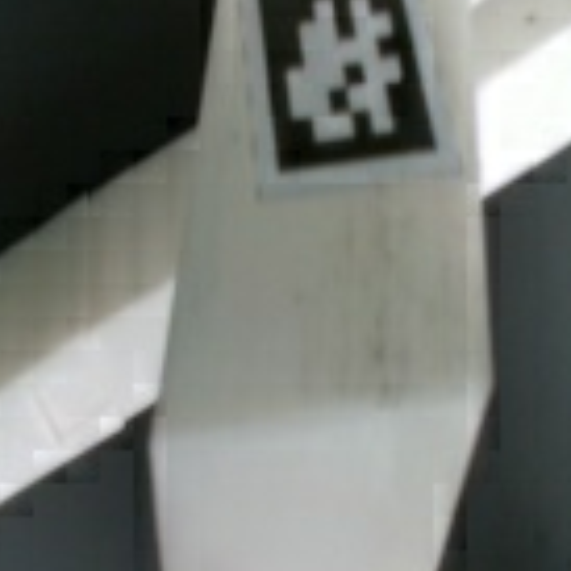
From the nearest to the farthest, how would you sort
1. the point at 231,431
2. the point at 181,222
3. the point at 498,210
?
the point at 231,431 < the point at 181,222 < the point at 498,210

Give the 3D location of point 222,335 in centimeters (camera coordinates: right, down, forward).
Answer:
(-0.7, 0.3, 6.9)

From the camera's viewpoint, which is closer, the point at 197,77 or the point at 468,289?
the point at 468,289

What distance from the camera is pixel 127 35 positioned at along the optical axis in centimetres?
16.6

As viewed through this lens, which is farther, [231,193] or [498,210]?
[498,210]

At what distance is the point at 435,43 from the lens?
88 millimetres

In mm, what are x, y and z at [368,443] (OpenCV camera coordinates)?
(9, 9, 69)

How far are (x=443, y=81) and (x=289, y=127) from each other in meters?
0.021

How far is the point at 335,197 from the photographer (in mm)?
77

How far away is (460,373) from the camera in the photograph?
0.068m

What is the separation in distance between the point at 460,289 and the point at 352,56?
25 millimetres

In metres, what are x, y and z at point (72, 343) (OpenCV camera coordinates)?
(-0.051, 0.008, 0.162)

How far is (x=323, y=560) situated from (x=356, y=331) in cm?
1.8

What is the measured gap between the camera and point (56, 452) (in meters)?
0.173

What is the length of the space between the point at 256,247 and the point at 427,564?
0.105 feet

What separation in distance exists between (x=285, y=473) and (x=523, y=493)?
0.775ft

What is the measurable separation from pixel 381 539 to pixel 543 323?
179 mm

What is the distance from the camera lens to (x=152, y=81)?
172mm

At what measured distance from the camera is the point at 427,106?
84mm

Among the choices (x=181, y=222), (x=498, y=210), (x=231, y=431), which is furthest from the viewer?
(x=498, y=210)

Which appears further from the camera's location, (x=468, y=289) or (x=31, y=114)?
(x=31, y=114)

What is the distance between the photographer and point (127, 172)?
0.592 ft

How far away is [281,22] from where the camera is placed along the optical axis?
8.8 cm
